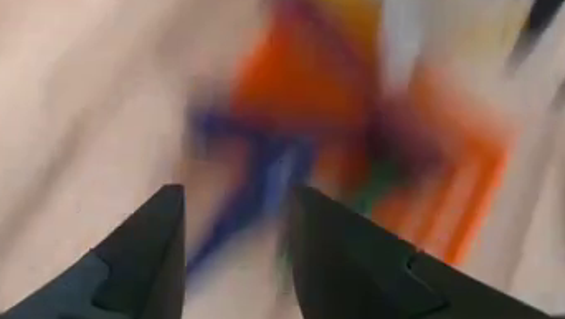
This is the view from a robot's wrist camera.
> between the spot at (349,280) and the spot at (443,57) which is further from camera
spot at (443,57)
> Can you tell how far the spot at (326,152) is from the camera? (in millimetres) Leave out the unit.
331
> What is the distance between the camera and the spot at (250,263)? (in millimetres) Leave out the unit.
317
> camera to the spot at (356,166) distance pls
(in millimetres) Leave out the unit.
336
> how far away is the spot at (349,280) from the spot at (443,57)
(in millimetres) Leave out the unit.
279
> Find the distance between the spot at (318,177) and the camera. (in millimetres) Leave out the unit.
334
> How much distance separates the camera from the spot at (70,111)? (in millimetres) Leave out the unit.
295
